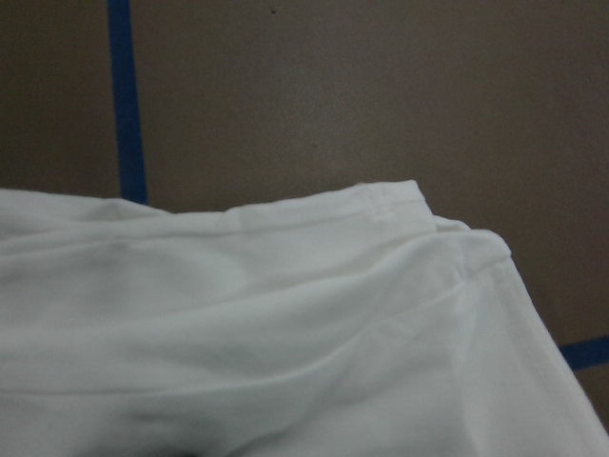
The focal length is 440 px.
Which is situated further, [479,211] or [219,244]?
[479,211]

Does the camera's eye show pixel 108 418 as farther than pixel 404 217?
No

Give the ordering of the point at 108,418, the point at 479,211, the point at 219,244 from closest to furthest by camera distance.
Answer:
the point at 108,418 < the point at 219,244 < the point at 479,211

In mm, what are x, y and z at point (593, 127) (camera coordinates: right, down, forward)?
(149, -52, 227)

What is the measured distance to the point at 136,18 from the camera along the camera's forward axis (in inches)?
8.49

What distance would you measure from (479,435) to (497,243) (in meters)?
0.079

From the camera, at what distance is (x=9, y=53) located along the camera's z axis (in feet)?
0.650

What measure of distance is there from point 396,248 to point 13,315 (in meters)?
0.147

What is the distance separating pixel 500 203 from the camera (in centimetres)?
20.2

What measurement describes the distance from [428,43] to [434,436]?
0.626ft

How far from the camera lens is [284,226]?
18.3cm

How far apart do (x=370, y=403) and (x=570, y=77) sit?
0.204 m

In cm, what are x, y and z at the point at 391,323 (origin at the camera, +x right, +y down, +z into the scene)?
(3.4, 3.8, 17.3)

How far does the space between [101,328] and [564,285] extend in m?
0.188

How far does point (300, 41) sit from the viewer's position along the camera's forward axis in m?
0.224

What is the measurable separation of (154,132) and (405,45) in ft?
0.448

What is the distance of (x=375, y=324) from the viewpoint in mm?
172

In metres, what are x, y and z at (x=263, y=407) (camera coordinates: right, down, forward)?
(-0.015, 0.064, 0.157)

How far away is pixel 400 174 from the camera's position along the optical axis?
0.201 m

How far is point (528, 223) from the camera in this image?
200 millimetres

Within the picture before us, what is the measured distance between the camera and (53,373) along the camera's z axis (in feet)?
0.493

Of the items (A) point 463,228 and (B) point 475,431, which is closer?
(B) point 475,431

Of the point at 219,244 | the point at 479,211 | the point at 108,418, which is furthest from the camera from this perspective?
the point at 479,211
